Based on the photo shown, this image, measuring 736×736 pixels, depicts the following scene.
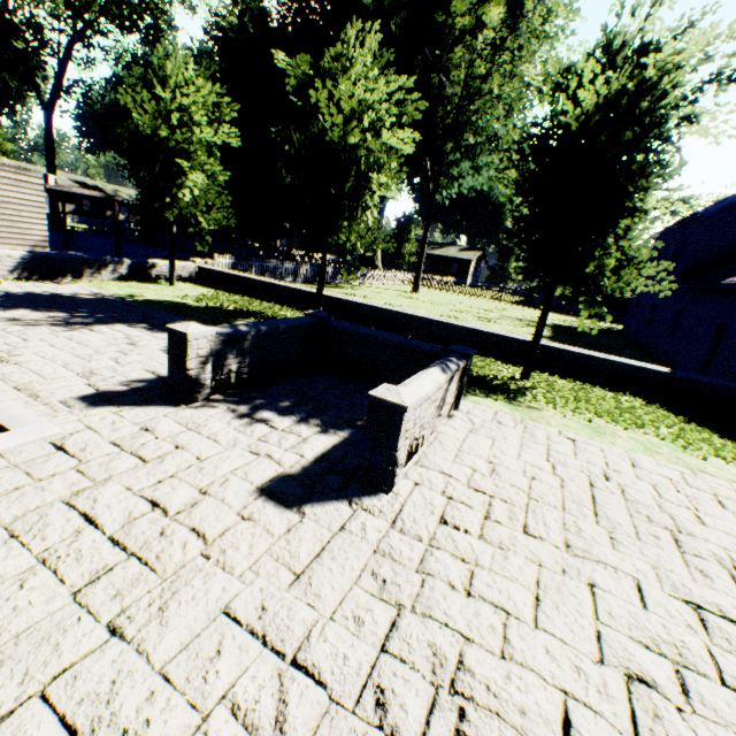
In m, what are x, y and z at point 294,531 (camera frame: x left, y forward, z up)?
(0.64, 3.24, -1.44)

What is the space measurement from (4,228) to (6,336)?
42.7 ft

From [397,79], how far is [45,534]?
40.5 feet

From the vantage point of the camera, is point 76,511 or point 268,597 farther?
point 76,511

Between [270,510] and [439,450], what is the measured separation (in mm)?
2546

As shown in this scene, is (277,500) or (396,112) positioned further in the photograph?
(396,112)

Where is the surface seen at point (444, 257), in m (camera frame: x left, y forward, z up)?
(-12.68, 61.00, 18.40)

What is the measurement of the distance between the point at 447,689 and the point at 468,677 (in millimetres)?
169

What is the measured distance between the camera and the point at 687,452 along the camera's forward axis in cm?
650

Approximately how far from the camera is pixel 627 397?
957 cm

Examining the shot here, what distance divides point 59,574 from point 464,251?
65064 mm

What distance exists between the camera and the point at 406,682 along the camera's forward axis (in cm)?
222

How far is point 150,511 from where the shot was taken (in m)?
3.19

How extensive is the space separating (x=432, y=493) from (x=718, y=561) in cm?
295

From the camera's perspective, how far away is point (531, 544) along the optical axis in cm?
358

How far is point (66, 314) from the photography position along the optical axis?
848 centimetres

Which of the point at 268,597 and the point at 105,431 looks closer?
the point at 268,597

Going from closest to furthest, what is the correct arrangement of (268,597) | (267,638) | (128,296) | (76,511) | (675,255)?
(267,638) → (268,597) → (76,511) → (128,296) → (675,255)

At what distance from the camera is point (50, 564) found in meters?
2.58

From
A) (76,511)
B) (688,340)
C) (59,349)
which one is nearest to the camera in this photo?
(76,511)

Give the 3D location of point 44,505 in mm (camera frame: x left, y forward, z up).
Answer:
(2697, 3066, -1145)

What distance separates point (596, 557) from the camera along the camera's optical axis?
3.55 metres

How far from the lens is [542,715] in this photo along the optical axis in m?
2.17
